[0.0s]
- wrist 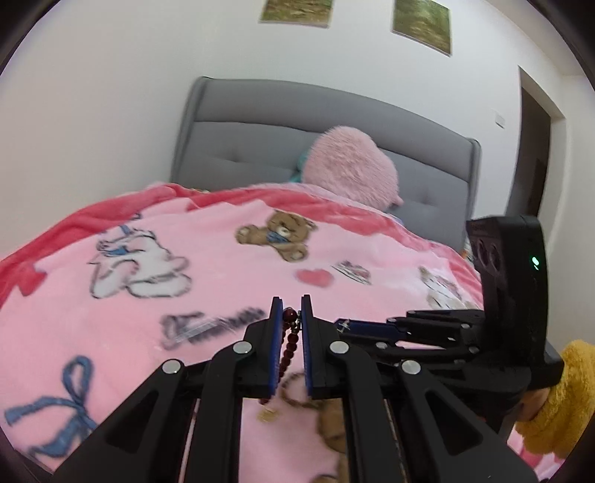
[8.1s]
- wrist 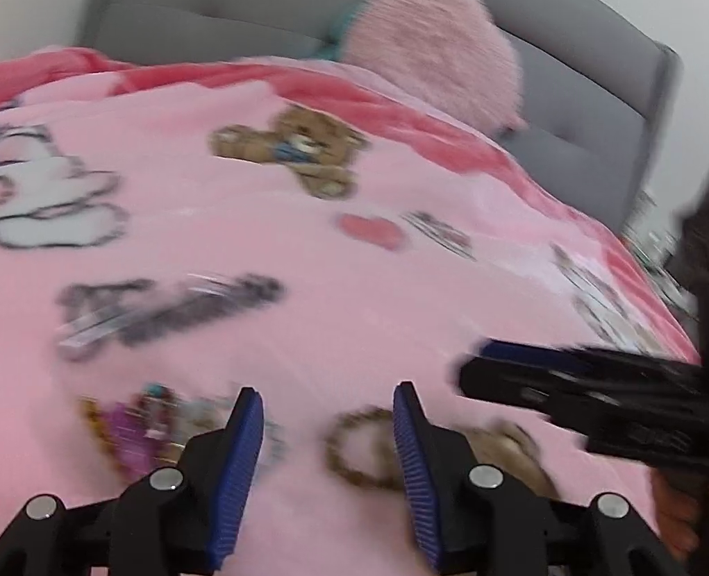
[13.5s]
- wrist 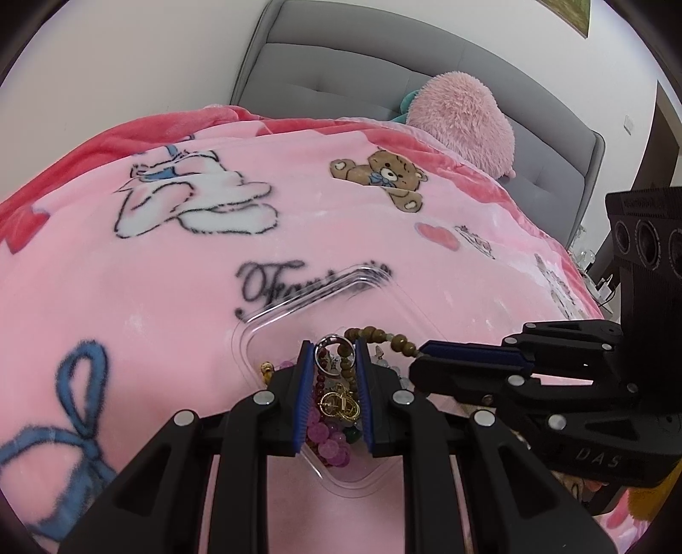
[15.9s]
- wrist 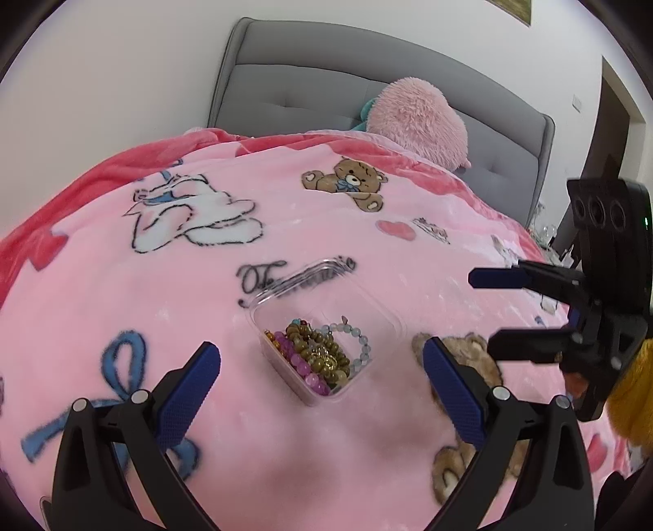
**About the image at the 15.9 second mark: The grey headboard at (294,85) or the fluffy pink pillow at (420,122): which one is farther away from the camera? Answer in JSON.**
{"value": "grey headboard"}

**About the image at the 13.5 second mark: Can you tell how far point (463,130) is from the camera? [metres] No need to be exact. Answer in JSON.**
{"value_m": 0.61}

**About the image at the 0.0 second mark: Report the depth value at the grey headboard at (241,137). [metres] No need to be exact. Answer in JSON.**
{"value_m": 0.94}

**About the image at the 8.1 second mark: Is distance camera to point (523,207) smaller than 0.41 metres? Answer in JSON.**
{"value": false}

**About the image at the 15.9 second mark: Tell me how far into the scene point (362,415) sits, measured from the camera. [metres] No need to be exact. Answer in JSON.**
{"value_m": 0.19}

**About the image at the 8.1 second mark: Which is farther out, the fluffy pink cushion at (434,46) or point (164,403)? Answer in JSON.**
{"value": "fluffy pink cushion at (434,46)"}

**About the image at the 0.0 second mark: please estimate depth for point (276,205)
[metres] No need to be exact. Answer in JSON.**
{"value_m": 0.68}

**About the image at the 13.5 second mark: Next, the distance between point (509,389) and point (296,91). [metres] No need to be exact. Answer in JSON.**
{"value_m": 1.00}

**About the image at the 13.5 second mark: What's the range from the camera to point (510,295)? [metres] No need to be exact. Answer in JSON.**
{"value_m": 0.33}

